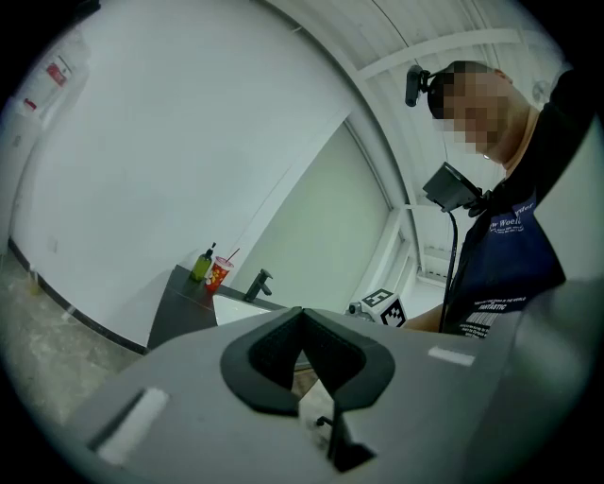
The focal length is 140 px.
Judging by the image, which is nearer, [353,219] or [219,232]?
[219,232]

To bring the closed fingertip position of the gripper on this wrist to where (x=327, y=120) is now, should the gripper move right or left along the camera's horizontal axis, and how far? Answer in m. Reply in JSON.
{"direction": "right", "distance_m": 0.217}

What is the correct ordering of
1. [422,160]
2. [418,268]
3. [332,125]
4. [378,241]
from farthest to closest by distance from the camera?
[418,268] > [378,241] > [422,160] > [332,125]

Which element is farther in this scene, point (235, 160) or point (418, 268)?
point (418, 268)

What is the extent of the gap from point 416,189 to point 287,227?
75.49 inches

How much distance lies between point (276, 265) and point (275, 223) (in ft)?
1.020

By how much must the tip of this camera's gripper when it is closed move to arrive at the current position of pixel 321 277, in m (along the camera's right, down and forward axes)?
(0.216, 0.318, 1.241)

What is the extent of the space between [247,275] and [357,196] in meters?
1.297

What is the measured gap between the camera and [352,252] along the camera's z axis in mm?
1559

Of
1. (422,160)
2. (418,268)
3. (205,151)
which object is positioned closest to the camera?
(205,151)

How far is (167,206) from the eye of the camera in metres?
0.495

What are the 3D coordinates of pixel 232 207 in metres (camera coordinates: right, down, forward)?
(-0.332, -0.161, 0.677)

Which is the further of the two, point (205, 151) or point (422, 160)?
point (422, 160)

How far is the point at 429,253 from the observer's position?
2.361m

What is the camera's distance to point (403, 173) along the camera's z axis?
4.529ft

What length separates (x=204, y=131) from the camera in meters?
0.506

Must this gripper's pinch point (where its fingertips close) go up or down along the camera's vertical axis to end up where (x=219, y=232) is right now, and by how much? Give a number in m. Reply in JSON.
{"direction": "up", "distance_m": 0.089}

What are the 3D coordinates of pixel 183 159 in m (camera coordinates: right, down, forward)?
(-0.517, -0.361, 0.490)

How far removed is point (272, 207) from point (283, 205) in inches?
7.29

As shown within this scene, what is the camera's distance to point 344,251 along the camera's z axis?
1477 mm

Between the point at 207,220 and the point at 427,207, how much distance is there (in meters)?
2.449

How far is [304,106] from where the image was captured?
0.755m

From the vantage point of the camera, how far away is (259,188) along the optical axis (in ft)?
2.420

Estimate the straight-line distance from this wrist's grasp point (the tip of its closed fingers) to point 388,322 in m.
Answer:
0.220

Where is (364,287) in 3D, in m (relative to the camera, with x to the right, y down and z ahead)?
(0.863, 0.632, 1.702)

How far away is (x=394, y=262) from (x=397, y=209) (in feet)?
3.624

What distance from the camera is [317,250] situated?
124.9 cm
